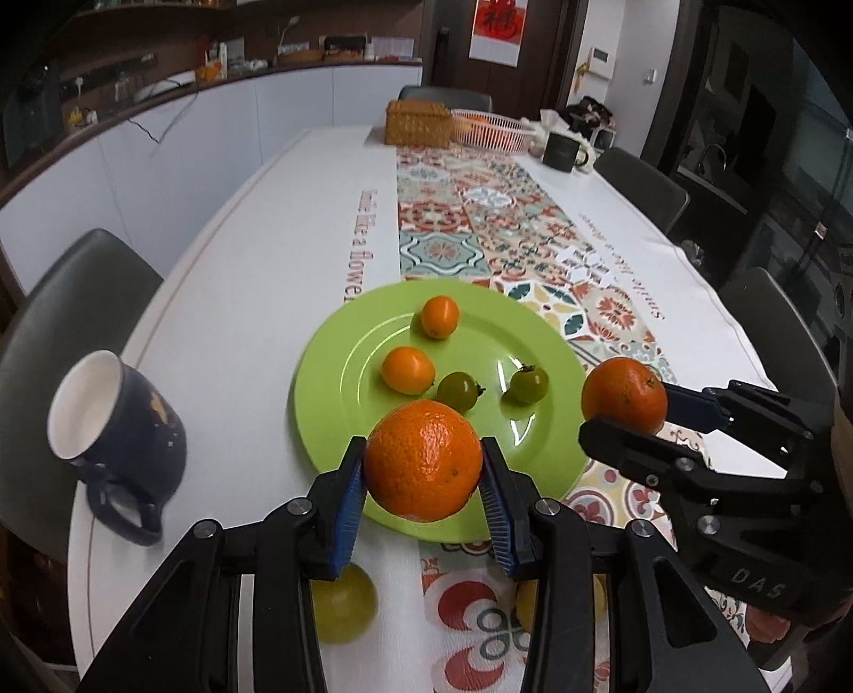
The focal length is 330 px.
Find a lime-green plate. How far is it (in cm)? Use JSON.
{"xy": [341, 395], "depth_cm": 22.1}
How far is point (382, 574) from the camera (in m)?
0.162
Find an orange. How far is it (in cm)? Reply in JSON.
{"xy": [421, 453], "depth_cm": 9.2}
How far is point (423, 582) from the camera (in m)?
0.161
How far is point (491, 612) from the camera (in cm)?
15.0
